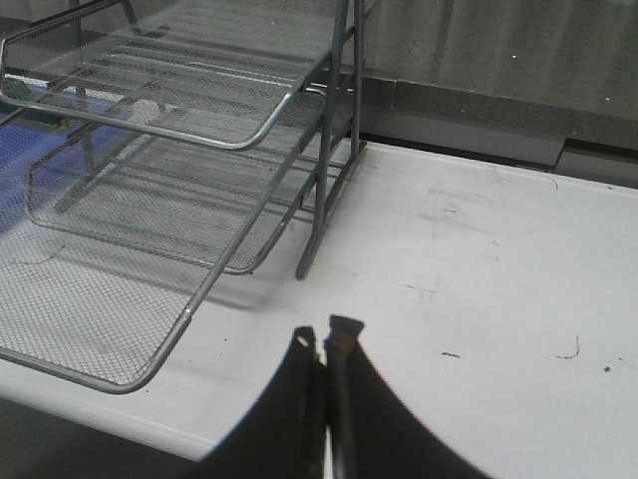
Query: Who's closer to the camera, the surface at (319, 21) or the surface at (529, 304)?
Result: The surface at (529, 304) is closer.
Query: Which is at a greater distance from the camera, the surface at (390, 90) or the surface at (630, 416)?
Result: That's the surface at (390, 90).
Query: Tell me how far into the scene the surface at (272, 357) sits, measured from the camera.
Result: Approximately 407mm.
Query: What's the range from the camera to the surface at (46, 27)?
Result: Maybe 466mm.
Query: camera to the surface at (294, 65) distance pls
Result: It's 488mm away.
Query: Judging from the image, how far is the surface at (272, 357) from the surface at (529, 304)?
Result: roughly 249mm
